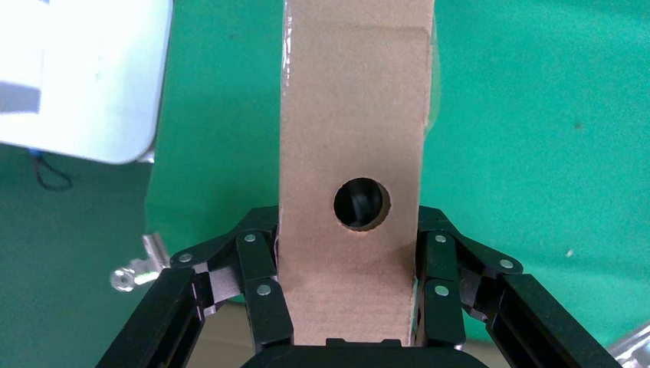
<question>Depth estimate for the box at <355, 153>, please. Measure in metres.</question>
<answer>Looks like 0.119 metres.</answer>
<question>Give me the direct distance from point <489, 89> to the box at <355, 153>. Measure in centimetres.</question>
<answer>That's roughly 24.6 centimetres.</answer>
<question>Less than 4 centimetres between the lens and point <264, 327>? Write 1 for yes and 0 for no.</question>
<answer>0</answer>
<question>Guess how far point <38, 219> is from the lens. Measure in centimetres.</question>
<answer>37.3 centimetres from the camera.</answer>
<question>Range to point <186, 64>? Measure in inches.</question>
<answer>Somewhere near 12.7 inches.</answer>
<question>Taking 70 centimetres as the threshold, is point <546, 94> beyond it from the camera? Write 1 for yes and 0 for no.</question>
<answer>0</answer>
